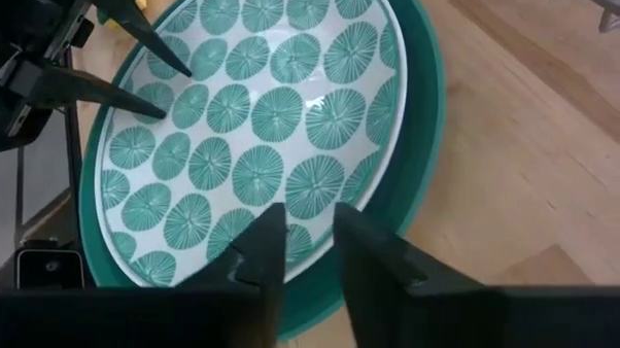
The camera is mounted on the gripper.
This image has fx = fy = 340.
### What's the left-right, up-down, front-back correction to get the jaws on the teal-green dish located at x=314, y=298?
1 mm left, 48 mm down, 17 mm forward

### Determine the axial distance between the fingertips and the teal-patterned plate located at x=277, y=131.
101 mm

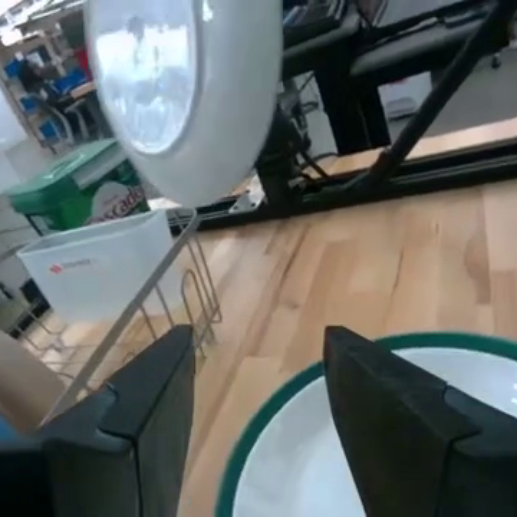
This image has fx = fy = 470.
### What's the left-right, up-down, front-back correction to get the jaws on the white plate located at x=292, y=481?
39 mm right, 188 mm down, 145 mm forward

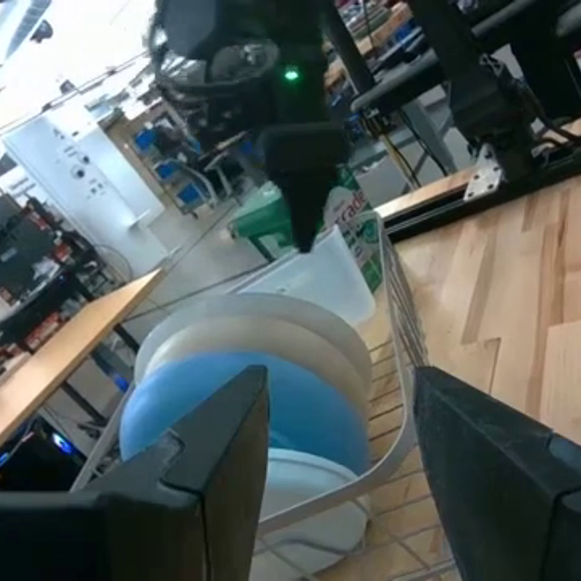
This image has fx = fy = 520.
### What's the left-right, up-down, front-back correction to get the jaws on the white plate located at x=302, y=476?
6 mm left, 151 mm down, 158 mm forward

